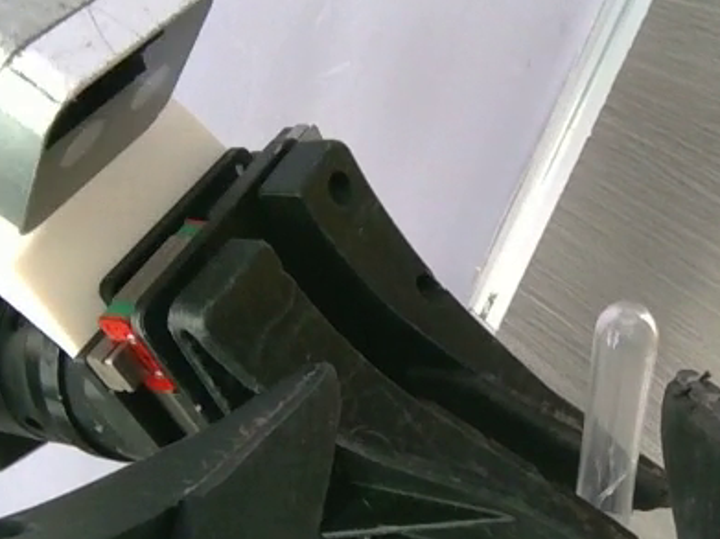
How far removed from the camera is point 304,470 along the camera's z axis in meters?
0.13

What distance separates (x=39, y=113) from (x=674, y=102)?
44.4 centimetres

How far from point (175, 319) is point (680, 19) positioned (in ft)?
1.47

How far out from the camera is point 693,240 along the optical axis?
1.509 ft

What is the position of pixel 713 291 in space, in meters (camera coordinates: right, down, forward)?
(0.209, 0.013, 0.443)

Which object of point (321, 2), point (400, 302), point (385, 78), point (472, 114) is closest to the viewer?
point (400, 302)

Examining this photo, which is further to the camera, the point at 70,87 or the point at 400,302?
the point at 400,302

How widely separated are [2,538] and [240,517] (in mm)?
30

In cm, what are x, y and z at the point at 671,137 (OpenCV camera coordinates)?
(19.9, -8.6, 48.5)

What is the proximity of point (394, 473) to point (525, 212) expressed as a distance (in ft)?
1.47

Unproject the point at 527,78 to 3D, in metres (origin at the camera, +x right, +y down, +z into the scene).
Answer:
(0.130, -0.148, 0.603)

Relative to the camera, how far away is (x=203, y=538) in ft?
0.29

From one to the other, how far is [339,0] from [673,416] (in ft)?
1.45

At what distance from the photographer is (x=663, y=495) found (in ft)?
0.60

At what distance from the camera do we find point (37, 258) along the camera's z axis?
0.509ft

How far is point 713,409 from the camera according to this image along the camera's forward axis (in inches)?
4.25

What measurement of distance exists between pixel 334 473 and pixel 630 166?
0.39m

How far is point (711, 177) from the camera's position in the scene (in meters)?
0.46

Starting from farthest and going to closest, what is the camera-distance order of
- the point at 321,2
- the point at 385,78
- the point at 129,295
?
1. the point at 385,78
2. the point at 321,2
3. the point at 129,295

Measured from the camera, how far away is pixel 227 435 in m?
0.11

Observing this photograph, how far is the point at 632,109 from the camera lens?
1.686ft

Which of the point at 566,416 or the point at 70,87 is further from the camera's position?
the point at 566,416

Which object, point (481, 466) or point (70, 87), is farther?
point (481, 466)
